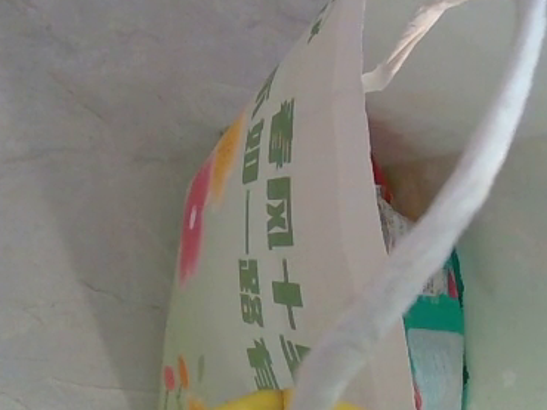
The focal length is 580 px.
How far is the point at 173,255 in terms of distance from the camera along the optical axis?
1.176 ft

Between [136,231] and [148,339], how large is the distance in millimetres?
65

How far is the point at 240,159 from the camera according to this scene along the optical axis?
0.649ft

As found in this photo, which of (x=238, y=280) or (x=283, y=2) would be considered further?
(x=283, y=2)

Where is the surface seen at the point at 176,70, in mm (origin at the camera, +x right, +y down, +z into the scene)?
(-62, -87, 374)

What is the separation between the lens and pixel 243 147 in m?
0.20

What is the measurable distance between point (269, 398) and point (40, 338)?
10.69 inches

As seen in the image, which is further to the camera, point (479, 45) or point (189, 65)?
point (189, 65)

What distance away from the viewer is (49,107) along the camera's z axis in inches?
13.25

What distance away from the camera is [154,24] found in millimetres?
371

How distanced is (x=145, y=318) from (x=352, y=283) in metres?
0.25

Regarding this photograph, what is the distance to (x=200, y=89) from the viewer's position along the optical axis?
380 mm

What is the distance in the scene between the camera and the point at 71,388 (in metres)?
0.32

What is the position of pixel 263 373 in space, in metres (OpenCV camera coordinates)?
(-0.003, 0.048, 0.165)

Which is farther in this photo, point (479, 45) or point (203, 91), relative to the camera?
point (203, 91)

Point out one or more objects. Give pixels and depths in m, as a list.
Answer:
- bag wall (284, 178): 0.152 m
- teal packet (438, 351): 0.298 m

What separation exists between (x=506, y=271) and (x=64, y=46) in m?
0.28

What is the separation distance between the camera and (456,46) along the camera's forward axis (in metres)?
0.21
